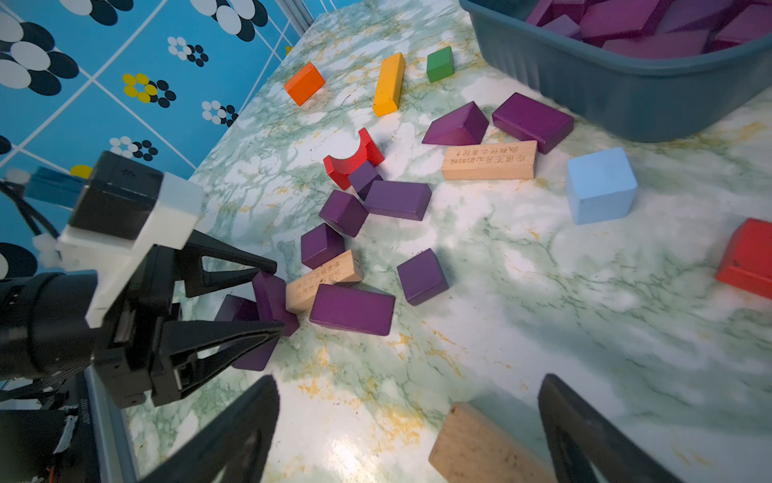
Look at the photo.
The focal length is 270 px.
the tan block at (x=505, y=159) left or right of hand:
Right
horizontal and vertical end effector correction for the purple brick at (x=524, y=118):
Right: 10 cm / up: 7 cm
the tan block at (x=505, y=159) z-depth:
21 cm
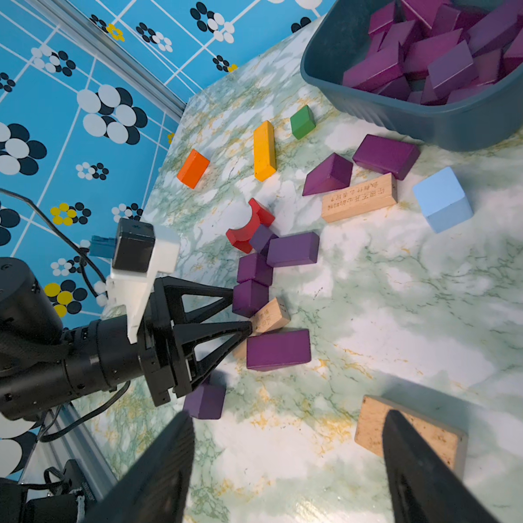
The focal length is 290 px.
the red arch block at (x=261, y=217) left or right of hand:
Left
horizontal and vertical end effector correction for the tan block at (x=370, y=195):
Right: 8 cm / up: 1 cm
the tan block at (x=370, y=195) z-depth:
28 cm
